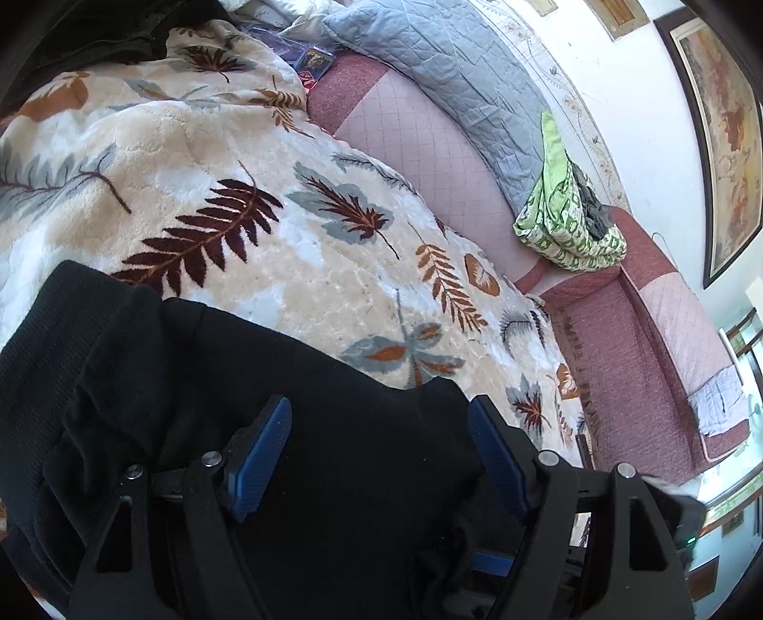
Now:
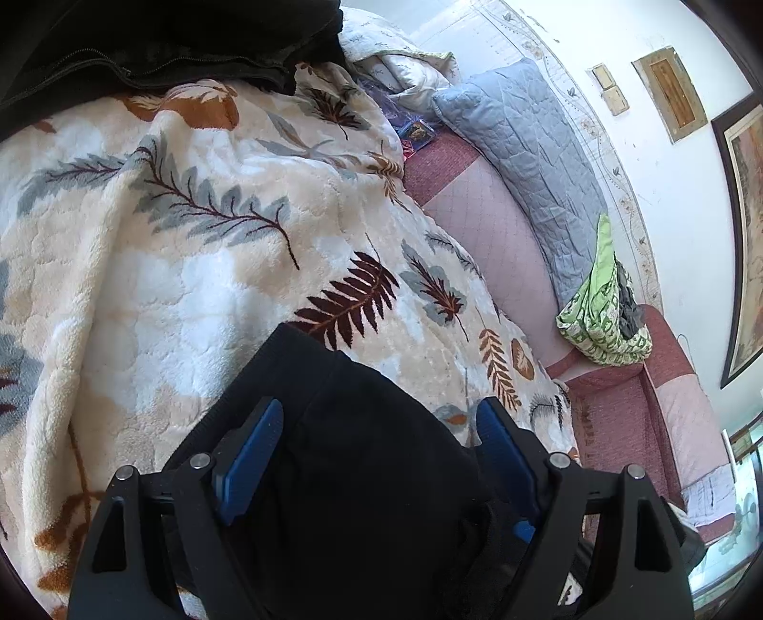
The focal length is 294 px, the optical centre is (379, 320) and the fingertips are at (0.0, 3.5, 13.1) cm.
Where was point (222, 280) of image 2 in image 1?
[36, 249]
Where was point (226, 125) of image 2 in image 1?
[72, 105]
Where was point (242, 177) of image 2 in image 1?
[77, 144]
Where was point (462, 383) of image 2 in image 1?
[393, 307]
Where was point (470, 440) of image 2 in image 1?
[415, 378]
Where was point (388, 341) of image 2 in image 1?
[265, 270]
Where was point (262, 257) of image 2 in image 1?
[77, 210]
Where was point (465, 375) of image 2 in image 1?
[396, 297]
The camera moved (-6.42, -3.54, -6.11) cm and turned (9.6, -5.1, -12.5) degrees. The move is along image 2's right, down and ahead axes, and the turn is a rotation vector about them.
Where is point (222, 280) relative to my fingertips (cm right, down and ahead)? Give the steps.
In image 1: (36, 249)
Lens distortion: too large to triangulate
Depth ≈ 14.3 cm
Right of the camera ≈ -8.5 cm
Down from the camera ≈ -2.2 cm
From the fingertips = (right, down, depth) - fingertips = (-8.5, -2.2, 14.3) - (0.0, 3.5, 13.1) = (-8.5, -5.7, 1.2) cm
Between the fingers? no
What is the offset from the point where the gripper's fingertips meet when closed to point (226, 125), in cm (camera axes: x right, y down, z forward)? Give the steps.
In image 1: (72, 105)
Lens distortion: too large to triangulate
Depth ≈ 19.1 cm
Right of the camera ≈ -13.5 cm
Down from the camera ≈ -17.3 cm
From the fingertips = (right, down, depth) - fingertips = (-13.5, -17.3, 19.1) - (0.0, 3.5, 13.1) = (-13.5, -20.8, 6.0) cm
Between the fingers? no
